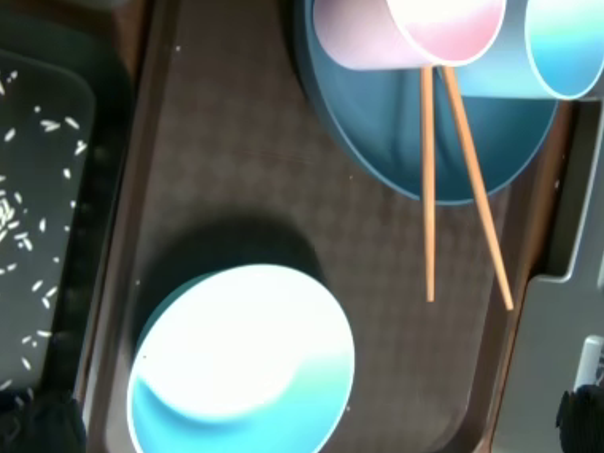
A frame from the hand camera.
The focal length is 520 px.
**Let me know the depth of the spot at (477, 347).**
399 mm

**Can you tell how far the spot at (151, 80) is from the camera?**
260 mm

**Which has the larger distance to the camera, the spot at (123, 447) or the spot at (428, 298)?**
the spot at (428, 298)

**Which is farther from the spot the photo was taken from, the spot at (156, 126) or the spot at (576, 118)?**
the spot at (576, 118)

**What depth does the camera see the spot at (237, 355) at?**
295 mm

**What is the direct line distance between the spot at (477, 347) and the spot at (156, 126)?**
290 mm

